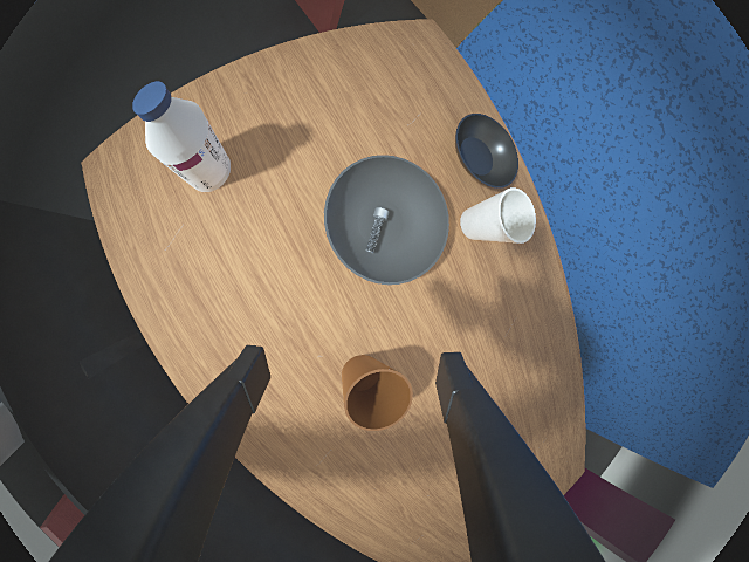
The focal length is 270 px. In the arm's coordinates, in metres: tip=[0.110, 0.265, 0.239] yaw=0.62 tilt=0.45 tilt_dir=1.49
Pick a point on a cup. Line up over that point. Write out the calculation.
Cup: at (375, 393)
Where the gripper would land: (312, 296)
Gap right in the image ~ 0.080 m
Gap up in the image ~ -0.134 m
Image right, in the arm's axes = (cos(yaw), sin(yaw)) = (cos(0.62), sin(0.62)) = (0.814, 0.581)
Image up, in the arm's axes = (-sin(yaw), cos(yaw)) = (-0.581, 0.814)
Move = gap right * image right + gap up * image up = 0.080 * (0.814, 0.581) + (-0.134) * (-0.581, 0.814) = (0.143, -0.063) m
Target = tip + move = (0.110, 0.265) + (0.143, -0.063) = (0.253, 0.202) m
Distance to move = sqrt(0.143**2 + (-0.063)**2) = 0.156 m
Lined up to begin with (within 0.02 m)? 0.156 >= 0.02, so no
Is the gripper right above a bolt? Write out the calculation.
Bolt: at (376, 227)
Where the gripper would land: (312, 296)
Gap right in the image ~ 0.079 m
Gap up in the image ~ 0.088 m
Image right, in the arm's axes = (cos(yaw), sin(yaw)) = (cos(0.62), sin(0.62)) = (0.814, 0.581)
Image up, in the arm's axes = (-sin(yaw), cos(yaw)) = (-0.581, 0.814)
Move = gap right * image right + gap up * image up = 0.079 * (0.814, 0.581) + 0.088 * (-0.581, 0.814) = (0.013, 0.118) m
Target = tip + move = (0.110, 0.265) + (0.013, 0.118) = (0.123, 0.383) m
Distance to move = sqrt(0.013**2 + 0.118**2) = 0.119 m
Lined up (within 0.02 m)? 0.119 >= 0.02, so no
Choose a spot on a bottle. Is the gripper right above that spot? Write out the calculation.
Bottle: at (181, 137)
Where the gripper would land: (312, 296)
Gap right in the image ~ -0.127 m
Gap up in the image ~ 0.147 m
Image right, in the arm's axes = (cos(yaw), sin(yaw)) = (cos(0.62), sin(0.62)) = (0.814, 0.581)
Image up, in the arm's axes = (-sin(yaw), cos(yaw)) = (-0.581, 0.814)
Move = gap right * image right + gap up * image up = -0.127 * (0.814, 0.581) + 0.147 * (-0.581, 0.814) = (-0.189, 0.046) m
Target = tip + move = (0.110, 0.265) + (-0.189, 0.046) = (-0.079, 0.311) m
Distance to move = sqrt((-0.189)**2 + 0.046**2) = 0.195 m
Lined up (within 0.02 m)? 0.195 >= 0.02, so no
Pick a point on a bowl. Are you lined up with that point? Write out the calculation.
Bowl: at (404, 227)
Where the gripper would land: (312, 296)
Gap right in the image ~ 0.123 m
Gap up in the image ~ 0.093 m
Image right, in the arm's axes = (cos(yaw), sin(yaw)) = (cos(0.62), sin(0.62)) = (0.814, 0.581)
Image up, in the arm's axes = (-sin(yaw), cos(yaw)) = (-0.581, 0.814)
Move = gap right * image right + gap up * image up = 0.123 * (0.814, 0.581) + 0.093 * (-0.581, 0.814) = (0.046, 0.147) m
Target = tip + move = (0.110, 0.265) + (0.046, 0.147) = (0.156, 0.412) m
Distance to move = sqrt(0.046**2 + 0.147**2) = 0.154 m
Lined up (within 0.02 m)? 0.154 >= 0.02, so no
